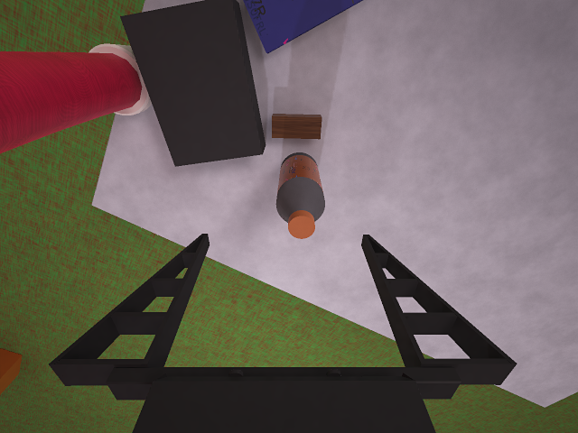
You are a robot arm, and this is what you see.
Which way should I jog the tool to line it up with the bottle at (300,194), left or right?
The side of the gripper that the bottle at (300,194) is on is the right.
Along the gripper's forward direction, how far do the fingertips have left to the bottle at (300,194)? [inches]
To be level with the bottle at (300,194), the gripper must still advance 5.7 inches.
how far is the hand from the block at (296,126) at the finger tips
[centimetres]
Measured from the fingertips, the block at (296,126) is 26.5 centimetres away.
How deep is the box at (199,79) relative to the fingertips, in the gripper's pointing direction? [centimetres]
In the pointing direction, the distance still to close between the jaws and the box at (199,79) is 24.1 centimetres.
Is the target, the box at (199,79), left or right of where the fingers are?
Aligning the TCP with the box at (199,79) requires a shift to the left.
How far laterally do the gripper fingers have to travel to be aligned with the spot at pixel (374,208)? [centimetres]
The lateral move that lines the hand up with the spot at pixel (374,208) is 15.8 centimetres to the right.
